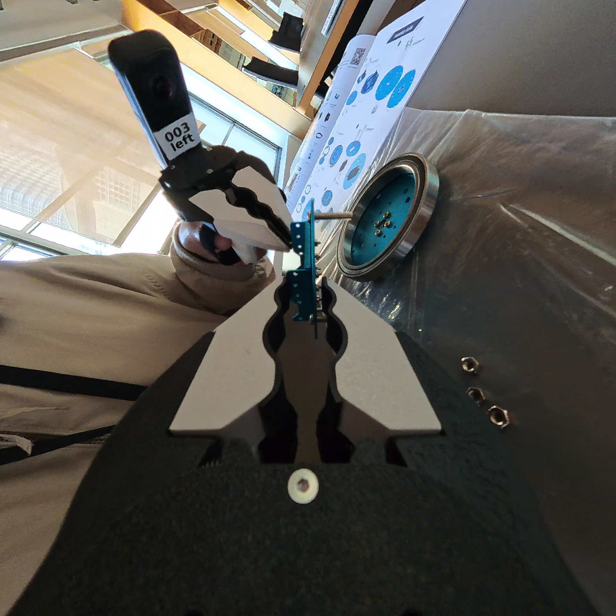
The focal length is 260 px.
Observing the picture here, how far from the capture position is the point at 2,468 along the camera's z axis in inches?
7.75

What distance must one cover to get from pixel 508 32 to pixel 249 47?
6.075m

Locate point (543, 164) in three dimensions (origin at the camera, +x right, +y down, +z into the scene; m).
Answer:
(0.101, -0.062, 0.111)

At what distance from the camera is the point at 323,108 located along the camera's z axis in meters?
0.439

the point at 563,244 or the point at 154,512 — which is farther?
the point at 563,244

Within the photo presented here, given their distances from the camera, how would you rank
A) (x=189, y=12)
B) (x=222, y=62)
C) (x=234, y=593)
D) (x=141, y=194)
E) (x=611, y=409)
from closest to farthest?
1. (x=234, y=593)
2. (x=611, y=409)
3. (x=141, y=194)
4. (x=222, y=62)
5. (x=189, y=12)

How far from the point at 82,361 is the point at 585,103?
0.408 meters

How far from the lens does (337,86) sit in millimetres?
414

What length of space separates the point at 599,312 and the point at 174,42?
5287 mm

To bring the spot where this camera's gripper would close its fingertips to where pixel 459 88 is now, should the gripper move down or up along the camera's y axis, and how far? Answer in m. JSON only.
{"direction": "up", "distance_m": 0.136}

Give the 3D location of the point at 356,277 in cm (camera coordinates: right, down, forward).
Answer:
(3.6, -2.3, 19.0)

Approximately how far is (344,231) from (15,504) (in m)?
0.327

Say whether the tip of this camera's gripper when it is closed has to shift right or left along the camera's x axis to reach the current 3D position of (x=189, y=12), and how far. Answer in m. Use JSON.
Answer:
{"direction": "left", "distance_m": 1.920}

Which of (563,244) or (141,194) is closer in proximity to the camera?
(563,244)

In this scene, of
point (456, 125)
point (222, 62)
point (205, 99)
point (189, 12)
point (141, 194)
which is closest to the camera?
point (456, 125)

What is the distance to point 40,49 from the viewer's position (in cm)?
231.1

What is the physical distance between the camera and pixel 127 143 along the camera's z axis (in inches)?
92.04

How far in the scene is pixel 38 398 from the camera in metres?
0.230

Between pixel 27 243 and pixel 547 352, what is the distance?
2.481 metres

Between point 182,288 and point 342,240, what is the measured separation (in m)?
0.279

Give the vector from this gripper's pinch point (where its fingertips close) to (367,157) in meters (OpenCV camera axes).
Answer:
(0.063, -0.145, 0.121)

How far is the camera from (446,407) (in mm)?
68

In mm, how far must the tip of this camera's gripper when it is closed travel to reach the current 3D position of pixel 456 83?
179

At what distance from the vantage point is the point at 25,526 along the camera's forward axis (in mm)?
184

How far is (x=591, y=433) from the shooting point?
0.075m

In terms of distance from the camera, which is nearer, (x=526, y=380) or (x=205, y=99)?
(x=526, y=380)

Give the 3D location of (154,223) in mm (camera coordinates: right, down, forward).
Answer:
(-1361, -751, 2286)
